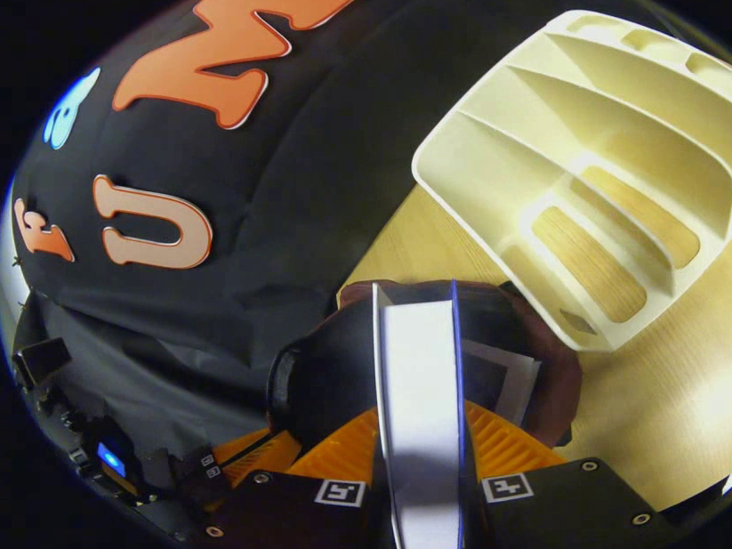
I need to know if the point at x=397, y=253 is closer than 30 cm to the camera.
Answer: No.
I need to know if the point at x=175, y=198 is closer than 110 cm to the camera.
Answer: Yes.
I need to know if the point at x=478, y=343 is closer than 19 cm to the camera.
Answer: No.
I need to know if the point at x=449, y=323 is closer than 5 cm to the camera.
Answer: No.
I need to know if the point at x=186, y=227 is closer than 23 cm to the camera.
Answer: No.
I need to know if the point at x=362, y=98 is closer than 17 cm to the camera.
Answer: No.
